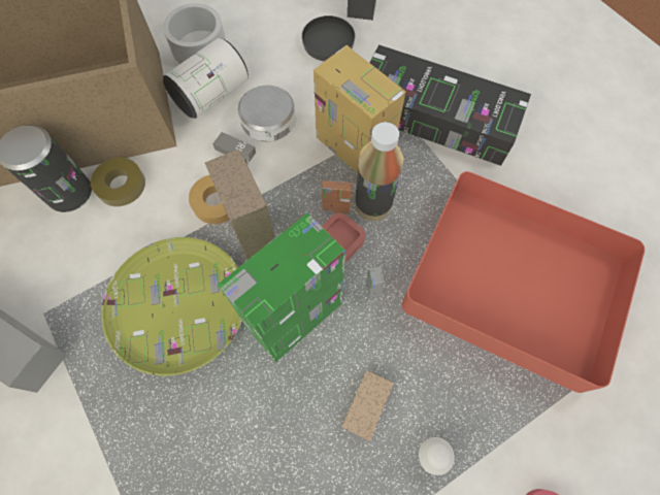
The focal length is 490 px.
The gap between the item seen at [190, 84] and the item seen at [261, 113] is 2.1 cm.
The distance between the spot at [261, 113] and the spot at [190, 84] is 10.8 cm.
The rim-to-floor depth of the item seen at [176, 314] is 1.2 cm.
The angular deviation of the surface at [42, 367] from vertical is 0 degrees.
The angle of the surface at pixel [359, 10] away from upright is 0 degrees.
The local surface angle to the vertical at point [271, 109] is 90 degrees.
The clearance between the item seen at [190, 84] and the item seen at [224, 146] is 4.2 cm.
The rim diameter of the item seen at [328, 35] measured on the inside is 8.7 cm.
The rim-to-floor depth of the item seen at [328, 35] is 1.2 cm.
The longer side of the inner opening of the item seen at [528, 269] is 24.7 cm.
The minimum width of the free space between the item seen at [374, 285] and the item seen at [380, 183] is 9.0 cm.
